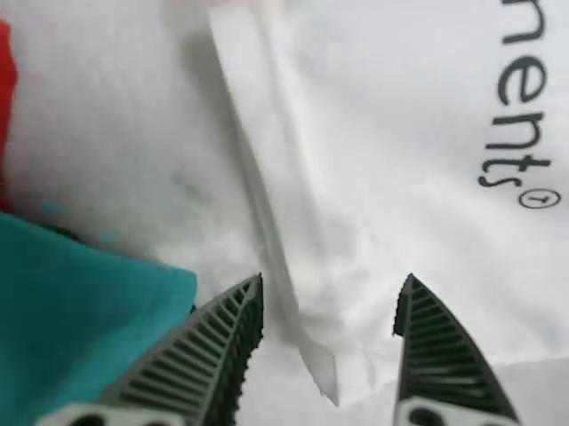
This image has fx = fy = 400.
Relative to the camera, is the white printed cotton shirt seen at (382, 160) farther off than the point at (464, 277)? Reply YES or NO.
NO
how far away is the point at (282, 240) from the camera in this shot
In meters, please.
0.144 meters
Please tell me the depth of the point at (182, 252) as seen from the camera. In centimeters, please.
14.5 centimeters
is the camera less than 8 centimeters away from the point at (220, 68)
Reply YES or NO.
NO
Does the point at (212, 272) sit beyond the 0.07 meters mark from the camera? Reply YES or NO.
YES
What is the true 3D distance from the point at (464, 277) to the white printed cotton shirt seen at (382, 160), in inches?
2.4 inches
